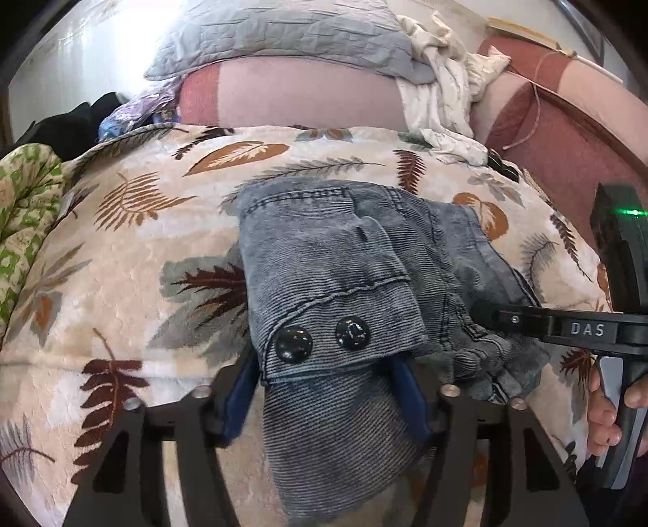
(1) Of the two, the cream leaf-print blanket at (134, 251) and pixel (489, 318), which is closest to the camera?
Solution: Should be pixel (489, 318).
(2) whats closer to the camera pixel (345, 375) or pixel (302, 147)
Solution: Pixel (345, 375) is closest.
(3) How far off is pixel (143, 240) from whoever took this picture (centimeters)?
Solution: The camera is 20.5 centimetres from pixel (143, 240).
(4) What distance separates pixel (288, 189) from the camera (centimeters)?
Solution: Pixel (288, 189) sits about 14.6 centimetres away.
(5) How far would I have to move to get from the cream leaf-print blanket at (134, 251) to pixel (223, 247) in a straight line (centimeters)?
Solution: ~9.8 centimetres
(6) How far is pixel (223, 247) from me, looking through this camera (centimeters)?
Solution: Roughly 21.2 centimetres.
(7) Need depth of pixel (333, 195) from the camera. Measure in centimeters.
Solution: 15.3 centimetres or so.
